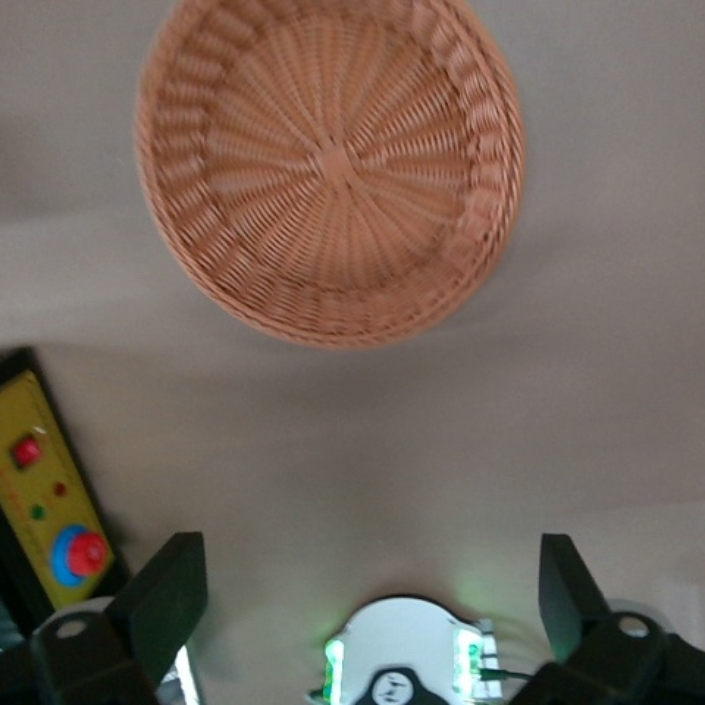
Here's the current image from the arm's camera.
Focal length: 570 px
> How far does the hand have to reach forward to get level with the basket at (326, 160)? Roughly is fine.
Roughly 34 cm.
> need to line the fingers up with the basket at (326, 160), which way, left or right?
Pretty sure it's left.
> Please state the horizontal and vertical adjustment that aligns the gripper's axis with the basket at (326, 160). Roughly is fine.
The gripper should go 6 cm left and 16 cm up.
